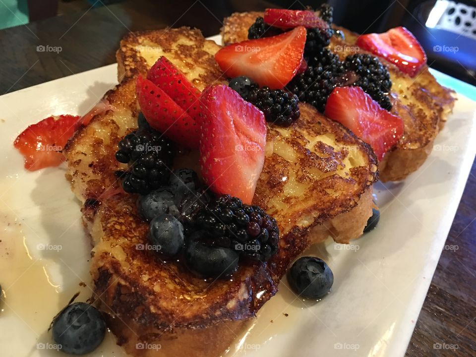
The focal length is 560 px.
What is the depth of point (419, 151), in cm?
24.3
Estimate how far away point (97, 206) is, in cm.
18.8
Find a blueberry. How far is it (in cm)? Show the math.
Location: (209, 258)
Edge pixels: (186, 246), (236, 269)
Span in the image = √((236 − 186)² + (269 − 246)²) = 55 px
True span ≈ 1.7 cm
Distance from the camera = focal length × true span ÷ span in the image = 560 × 1.7 ÷ 55 = 17.3 cm
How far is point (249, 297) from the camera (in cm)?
17.5
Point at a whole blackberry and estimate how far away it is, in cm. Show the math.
Location: (238, 227)
Edge pixels: (199, 210), (277, 244)
Span in the image = √((277 − 199)² + (244 − 210)²) = 85 px
True span ≈ 2.6 cm
Distance from the camera = focal length × true span ÷ span in the image = 560 × 2.6 ÷ 85 = 17.1 cm
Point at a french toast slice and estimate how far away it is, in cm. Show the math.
Location: (406, 100)
Edge pixels: (233, 13), (436, 134)
Span in the image = √((436 − 233)² + (134 − 13)²) = 236 px
True span ≈ 11.2 cm
Distance from the camera = focal length × true span ÷ span in the image = 560 × 11.2 ÷ 236 = 26.6 cm
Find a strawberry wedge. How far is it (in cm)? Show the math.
Location: (231, 143)
Edge pixels: (223, 85), (243, 202)
Span in the image = √((243 − 223)² + (202 − 85)²) = 119 px
True span ≈ 3.9 cm
Distance from the camera = focal length × true span ÷ span in the image = 560 × 3.9 ÷ 119 = 18.4 cm
